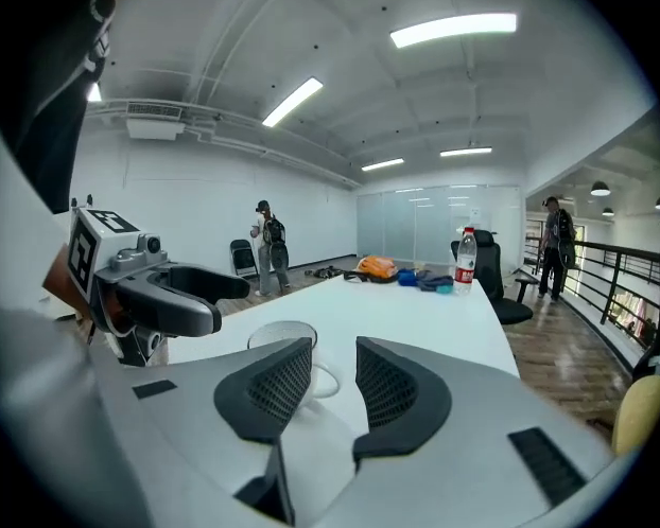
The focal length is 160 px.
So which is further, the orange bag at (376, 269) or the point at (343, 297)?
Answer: the orange bag at (376, 269)
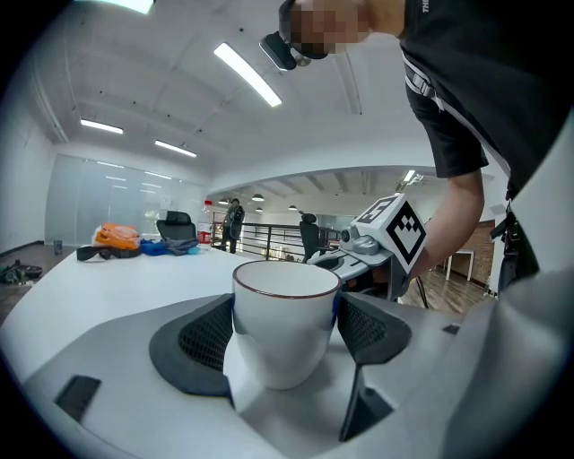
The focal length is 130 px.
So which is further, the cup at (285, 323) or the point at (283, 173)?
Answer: the point at (283, 173)
